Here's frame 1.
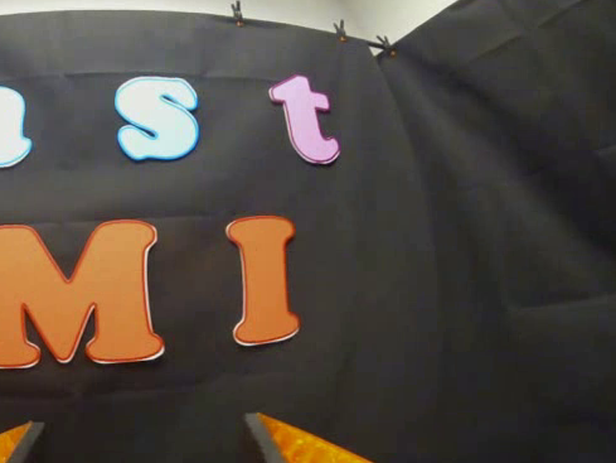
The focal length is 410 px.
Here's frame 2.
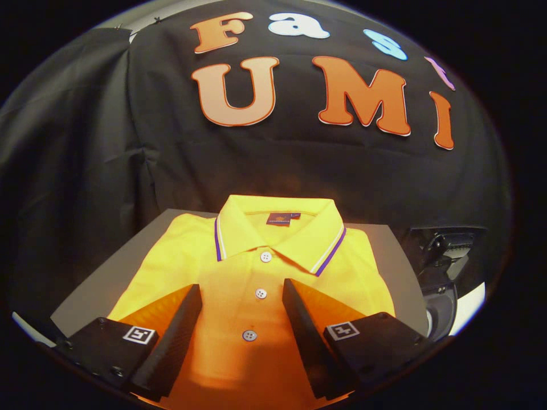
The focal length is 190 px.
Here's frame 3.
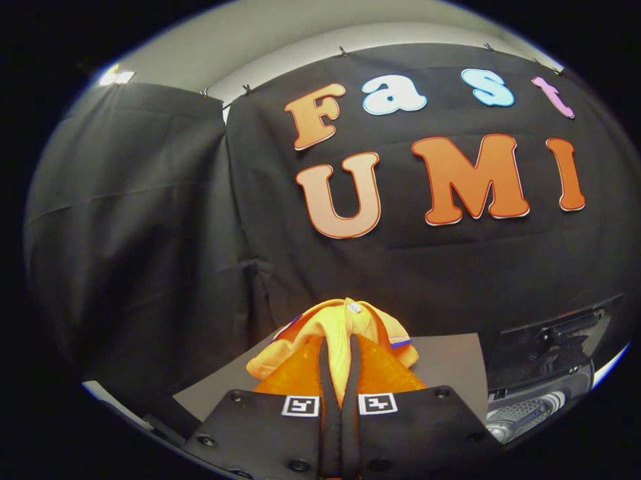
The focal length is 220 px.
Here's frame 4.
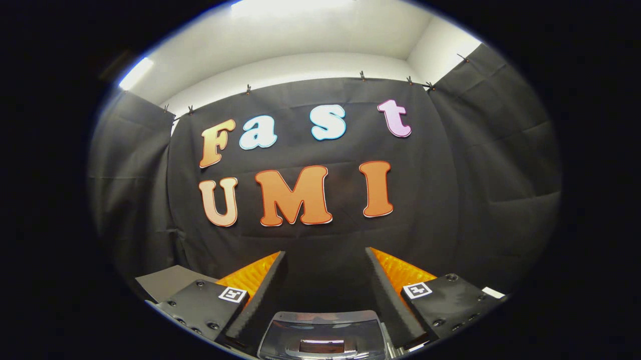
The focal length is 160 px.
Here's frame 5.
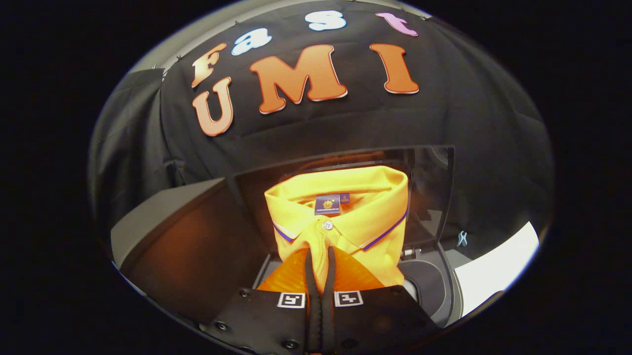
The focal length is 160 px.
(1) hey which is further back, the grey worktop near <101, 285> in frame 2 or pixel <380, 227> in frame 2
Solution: Pixel <380, 227> in frame 2 is further away.
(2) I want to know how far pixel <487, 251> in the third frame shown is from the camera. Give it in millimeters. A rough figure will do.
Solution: I'd say 550 millimetres.
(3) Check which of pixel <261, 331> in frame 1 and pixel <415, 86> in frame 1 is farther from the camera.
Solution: I'd go with pixel <415, 86> in frame 1.
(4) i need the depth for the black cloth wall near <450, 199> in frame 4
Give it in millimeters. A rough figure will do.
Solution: It's about 764 millimetres away.
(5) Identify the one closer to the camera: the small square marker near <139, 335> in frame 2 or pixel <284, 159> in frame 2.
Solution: The small square marker near <139, 335> in frame 2 is closest.
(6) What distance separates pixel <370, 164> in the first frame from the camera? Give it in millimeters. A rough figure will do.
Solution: Around 1185 millimetres.
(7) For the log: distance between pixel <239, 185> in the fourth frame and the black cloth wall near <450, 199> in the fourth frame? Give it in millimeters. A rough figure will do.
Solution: It comes to 1230 millimetres.
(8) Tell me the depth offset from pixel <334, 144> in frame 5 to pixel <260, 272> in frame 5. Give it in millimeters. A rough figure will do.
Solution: Estimated -355 millimetres.
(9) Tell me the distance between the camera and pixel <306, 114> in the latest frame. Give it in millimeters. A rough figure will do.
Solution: Roughly 586 millimetres from the viewpoint.
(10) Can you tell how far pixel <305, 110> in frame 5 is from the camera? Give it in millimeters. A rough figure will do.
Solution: 578 millimetres from the camera.
